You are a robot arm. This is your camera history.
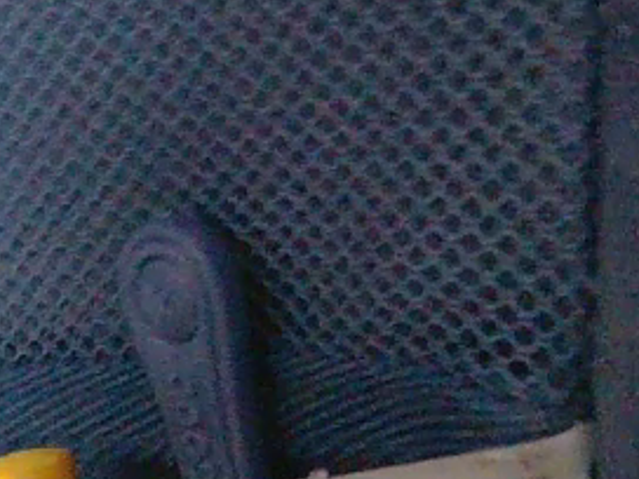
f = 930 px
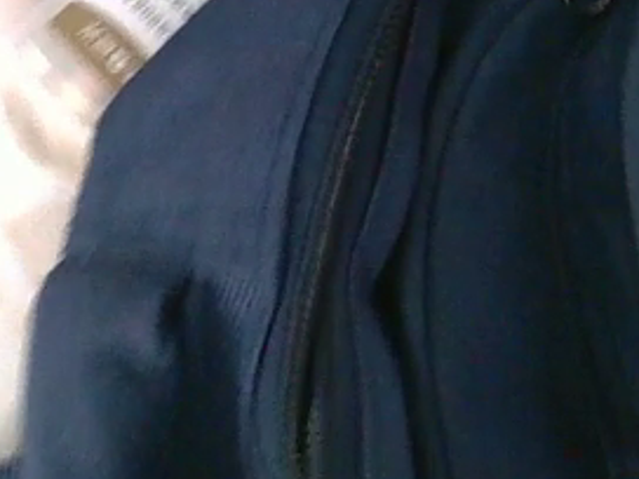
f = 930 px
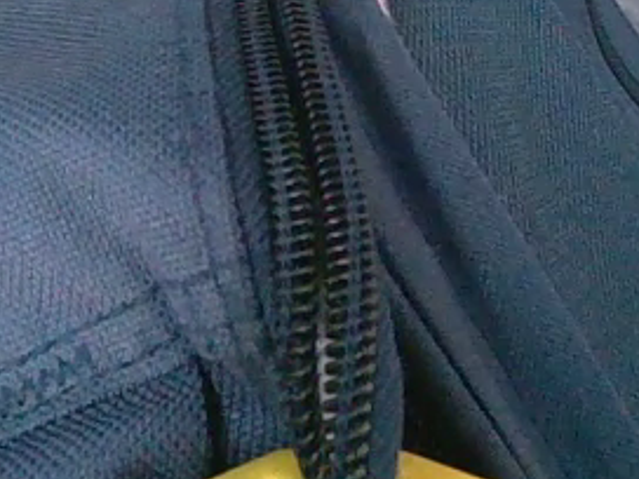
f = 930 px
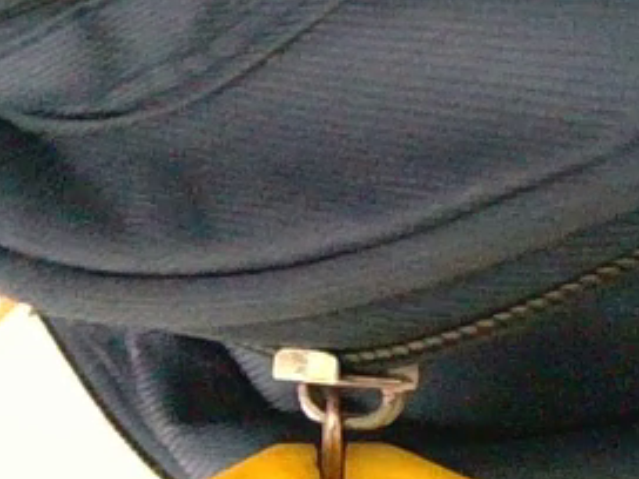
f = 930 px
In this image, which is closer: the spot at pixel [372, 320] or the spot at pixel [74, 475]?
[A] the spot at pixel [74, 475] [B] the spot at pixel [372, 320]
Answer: B
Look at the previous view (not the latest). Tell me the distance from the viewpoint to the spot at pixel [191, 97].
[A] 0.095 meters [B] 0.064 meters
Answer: A
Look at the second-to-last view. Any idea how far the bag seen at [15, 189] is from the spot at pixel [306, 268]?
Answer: 0.032 meters
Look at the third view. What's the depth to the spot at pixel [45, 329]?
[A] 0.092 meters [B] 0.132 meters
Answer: A
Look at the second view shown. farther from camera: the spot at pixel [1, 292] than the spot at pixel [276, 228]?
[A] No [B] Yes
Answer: B
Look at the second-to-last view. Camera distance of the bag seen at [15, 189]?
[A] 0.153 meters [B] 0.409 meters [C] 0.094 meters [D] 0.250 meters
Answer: C
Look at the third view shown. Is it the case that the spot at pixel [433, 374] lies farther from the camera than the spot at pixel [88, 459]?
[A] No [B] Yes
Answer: B
